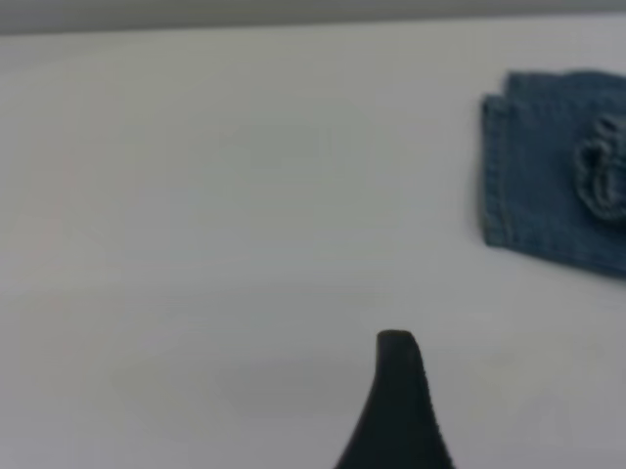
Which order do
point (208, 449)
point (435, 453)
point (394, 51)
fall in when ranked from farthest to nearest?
point (394, 51)
point (208, 449)
point (435, 453)

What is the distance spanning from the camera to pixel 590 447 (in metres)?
0.418

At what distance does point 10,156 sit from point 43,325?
200 mm

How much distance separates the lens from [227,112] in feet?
2.031

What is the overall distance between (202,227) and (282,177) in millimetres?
90

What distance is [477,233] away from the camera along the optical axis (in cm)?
52.6

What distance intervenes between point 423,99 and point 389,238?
187 millimetres

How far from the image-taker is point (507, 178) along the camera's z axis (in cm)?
55.6

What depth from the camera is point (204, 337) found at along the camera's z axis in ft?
1.542

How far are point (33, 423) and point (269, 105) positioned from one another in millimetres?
368

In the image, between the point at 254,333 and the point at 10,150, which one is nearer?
the point at 254,333

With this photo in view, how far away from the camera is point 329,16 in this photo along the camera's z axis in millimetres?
739

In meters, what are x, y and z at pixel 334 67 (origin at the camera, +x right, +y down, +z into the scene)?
(0.016, -0.192, 0.660)

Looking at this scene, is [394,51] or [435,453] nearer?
[435,453]

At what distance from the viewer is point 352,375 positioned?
45.1cm

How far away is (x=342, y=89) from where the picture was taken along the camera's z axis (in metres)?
0.639

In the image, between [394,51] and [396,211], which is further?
[394,51]

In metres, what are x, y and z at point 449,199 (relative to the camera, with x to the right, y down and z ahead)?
(0.119, -0.039, 0.548)

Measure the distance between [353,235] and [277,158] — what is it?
117mm

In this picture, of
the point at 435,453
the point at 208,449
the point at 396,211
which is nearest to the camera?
the point at 435,453

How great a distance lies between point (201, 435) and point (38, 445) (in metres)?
0.113

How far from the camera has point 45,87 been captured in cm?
64.3

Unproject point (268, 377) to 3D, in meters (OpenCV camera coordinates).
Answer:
(-0.038, 0.102, 0.450)
